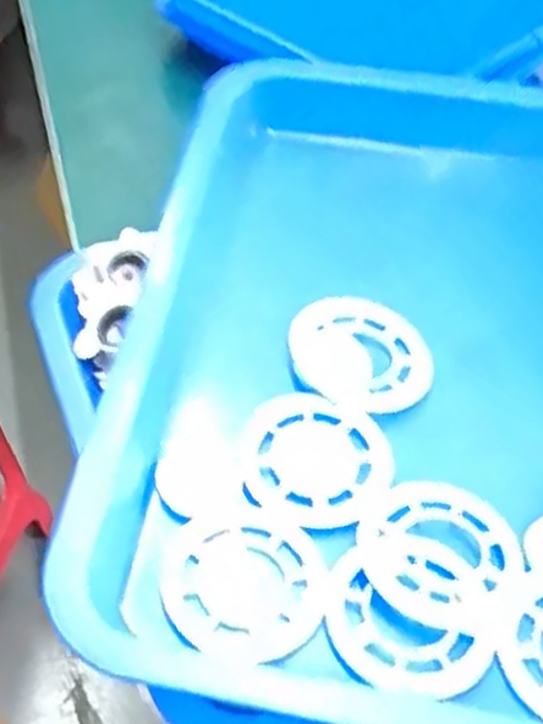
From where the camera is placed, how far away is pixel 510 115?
506mm

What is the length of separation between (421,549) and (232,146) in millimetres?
230

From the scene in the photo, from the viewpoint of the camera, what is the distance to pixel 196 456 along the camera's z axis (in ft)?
1.210

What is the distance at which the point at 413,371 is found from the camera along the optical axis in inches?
15.90

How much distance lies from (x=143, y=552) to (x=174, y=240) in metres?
0.146

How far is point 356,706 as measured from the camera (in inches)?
11.55

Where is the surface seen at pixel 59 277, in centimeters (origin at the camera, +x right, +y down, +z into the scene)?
(-10.5, -4.2, 45.6)

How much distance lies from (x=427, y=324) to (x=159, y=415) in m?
0.140

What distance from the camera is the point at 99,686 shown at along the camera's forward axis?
3.682 ft

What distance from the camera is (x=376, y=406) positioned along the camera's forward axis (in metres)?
0.388

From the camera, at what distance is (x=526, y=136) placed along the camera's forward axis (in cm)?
50.5

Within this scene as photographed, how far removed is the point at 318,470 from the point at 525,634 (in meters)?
0.093

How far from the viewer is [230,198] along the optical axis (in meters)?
0.450

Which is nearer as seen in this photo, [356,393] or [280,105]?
[356,393]

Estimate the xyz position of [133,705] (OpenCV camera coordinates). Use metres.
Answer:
(-0.166, 0.414, 1.116)

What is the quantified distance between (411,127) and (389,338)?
145 millimetres

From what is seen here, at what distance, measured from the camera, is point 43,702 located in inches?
43.97

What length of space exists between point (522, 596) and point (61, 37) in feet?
2.618

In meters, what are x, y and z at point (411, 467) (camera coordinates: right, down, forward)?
(0.053, 0.041, 0.372)
